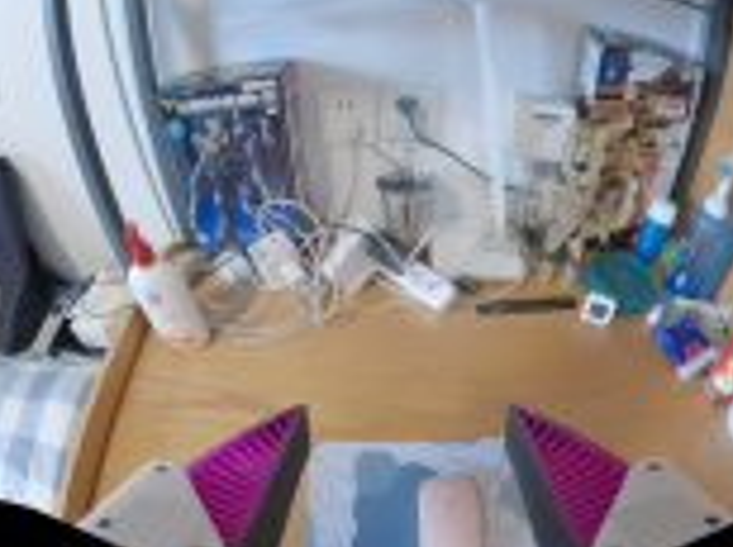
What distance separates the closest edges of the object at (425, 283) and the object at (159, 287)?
0.270 metres
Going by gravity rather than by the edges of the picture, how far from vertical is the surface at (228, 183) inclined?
1 deg
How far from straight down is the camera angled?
46 deg
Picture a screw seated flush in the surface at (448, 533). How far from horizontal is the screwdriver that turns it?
81 deg
